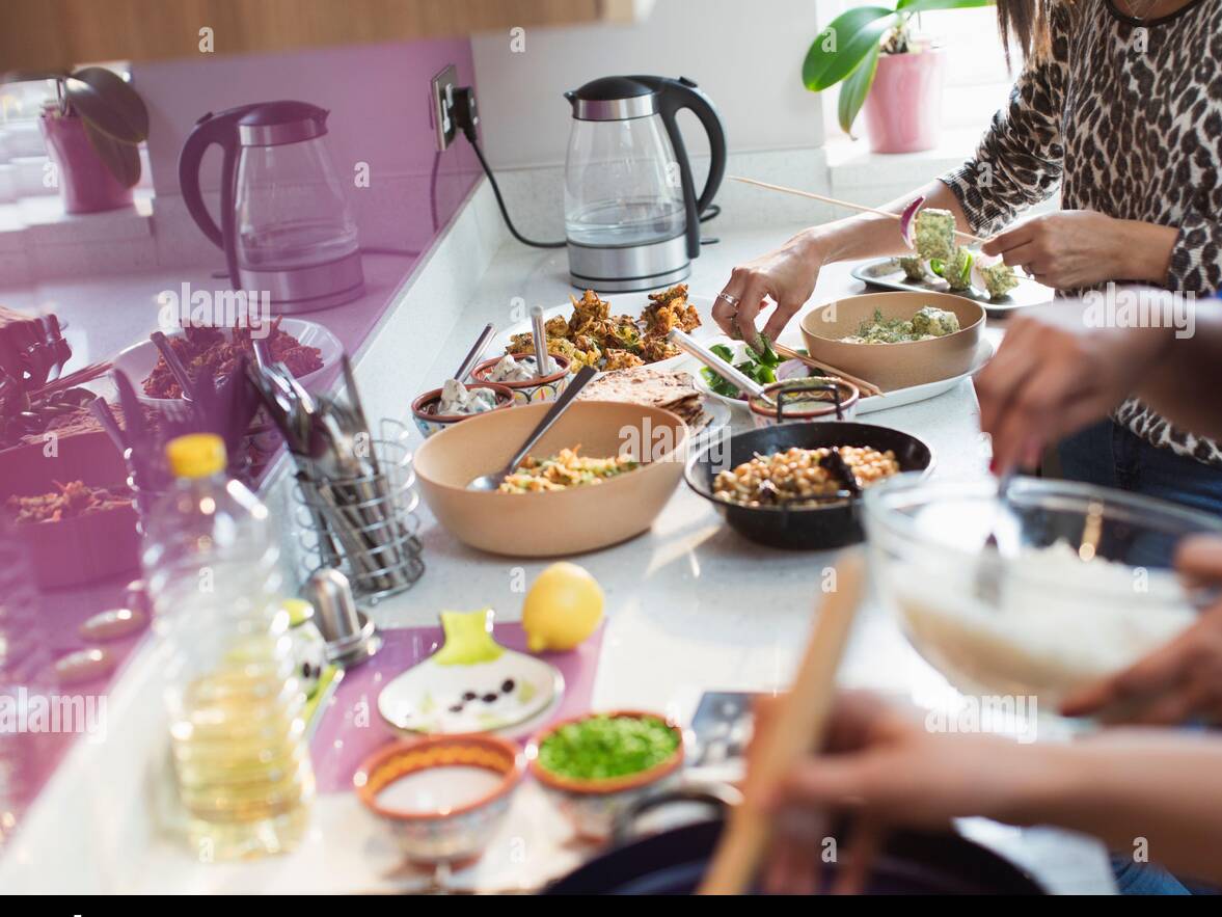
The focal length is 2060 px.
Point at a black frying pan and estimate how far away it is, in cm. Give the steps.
Location: (889, 866)
Edges: (548, 887), (1042, 891)
Span in pixels = √((1042 - 548)² + (891 - 887)²) = 494 px
True span ≈ 30.2 cm
Depth = focal length · true span / span in pixels = 2060 · 30.2 / 494 = 125.9 cm
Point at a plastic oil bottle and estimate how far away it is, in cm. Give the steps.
Location: (228, 662)
Edges: (192, 434), (252, 856)
Span in pixels = √((252 - 192)² + (856 - 434)²) = 426 px
True span ≈ 28.5 cm
Depth = focal length · true span / span in pixels = 2060 · 28.5 / 426 = 137.8 cm
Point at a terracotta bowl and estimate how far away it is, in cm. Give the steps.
Location: (562, 506)
Edges: (422, 492), (680, 463)
Span in pixels = √((680 - 422)² + (492 - 463)²) = 260 px
True span ≈ 22.8 cm
Depth = focal length · true span / span in pixels = 2060 · 22.8 / 260 = 180.6 cm
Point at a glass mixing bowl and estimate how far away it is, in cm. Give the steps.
Location: (1043, 578)
Edges: (873, 568), (1211, 592)
Span in pixels = √((1211 - 873)² + (592 - 568)²) = 339 px
True span ≈ 20.8 cm
Depth = focal length · true span / span in pixels = 2060 · 20.8 / 339 = 126.4 cm
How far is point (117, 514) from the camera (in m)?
1.562
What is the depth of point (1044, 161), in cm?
235.2
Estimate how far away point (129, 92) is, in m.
1.672
